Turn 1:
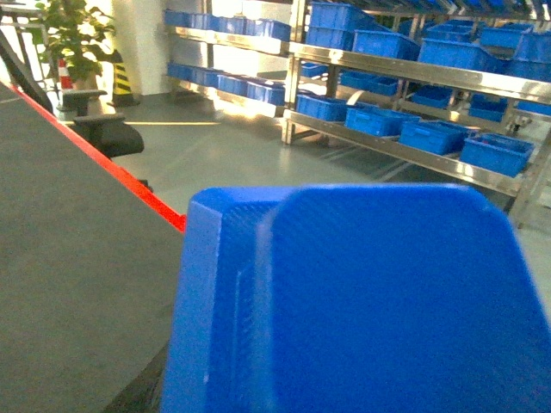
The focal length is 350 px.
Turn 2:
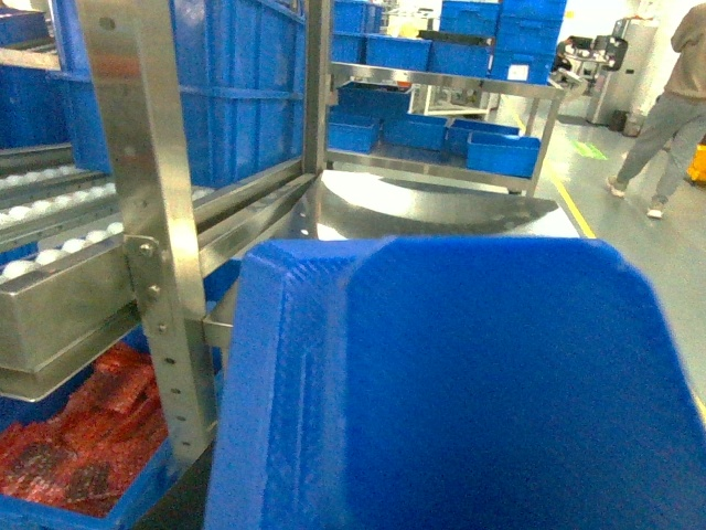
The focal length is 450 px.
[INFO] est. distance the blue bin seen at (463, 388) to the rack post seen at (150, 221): 435 mm
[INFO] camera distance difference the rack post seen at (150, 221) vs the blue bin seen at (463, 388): 371 mm
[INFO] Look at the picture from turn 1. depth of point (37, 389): 342 mm
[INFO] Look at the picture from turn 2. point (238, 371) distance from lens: 69 mm
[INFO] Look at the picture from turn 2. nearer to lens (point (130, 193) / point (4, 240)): point (130, 193)
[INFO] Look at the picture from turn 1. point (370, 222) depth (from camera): 65 mm
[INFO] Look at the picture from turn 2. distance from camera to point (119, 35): 346 mm
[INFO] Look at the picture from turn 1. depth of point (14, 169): 762 mm
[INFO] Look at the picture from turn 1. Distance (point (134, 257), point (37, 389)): 219 mm
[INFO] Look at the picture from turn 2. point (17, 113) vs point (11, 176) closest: point (11, 176)
